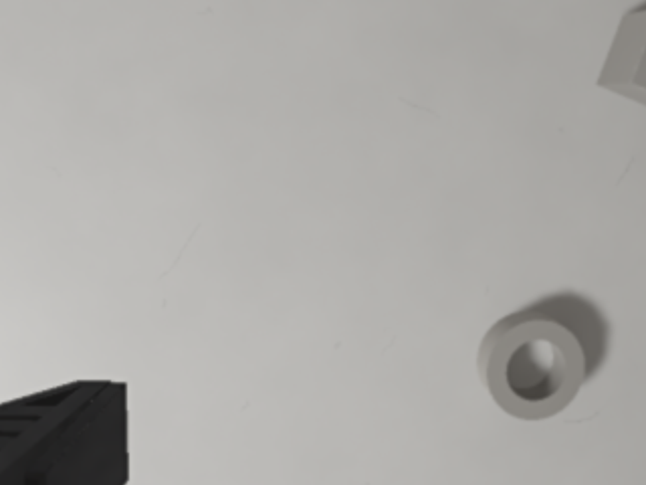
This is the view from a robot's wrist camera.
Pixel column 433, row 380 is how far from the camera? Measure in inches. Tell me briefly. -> 17.5 in from the camera.
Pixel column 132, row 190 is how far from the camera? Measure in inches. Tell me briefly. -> 16.3 in from the camera.
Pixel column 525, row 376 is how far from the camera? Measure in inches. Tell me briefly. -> 17.7 in from the camera.
